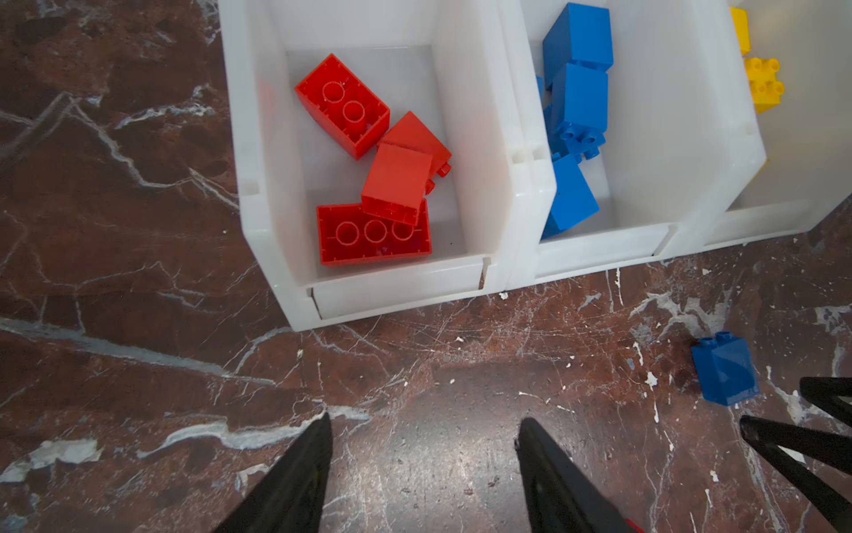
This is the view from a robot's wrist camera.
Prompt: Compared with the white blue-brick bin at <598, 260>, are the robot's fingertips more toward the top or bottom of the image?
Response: The robot's fingertips are nearer the bottom of the image than the white blue-brick bin at <598, 260>.

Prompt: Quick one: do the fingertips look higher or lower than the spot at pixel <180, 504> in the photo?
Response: In the photo, the fingertips appear higher than the spot at pixel <180, 504>.

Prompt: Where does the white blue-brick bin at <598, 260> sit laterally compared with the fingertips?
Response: Looks like 10.7 cm right.

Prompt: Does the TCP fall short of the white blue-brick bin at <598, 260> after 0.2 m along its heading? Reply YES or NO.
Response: NO.

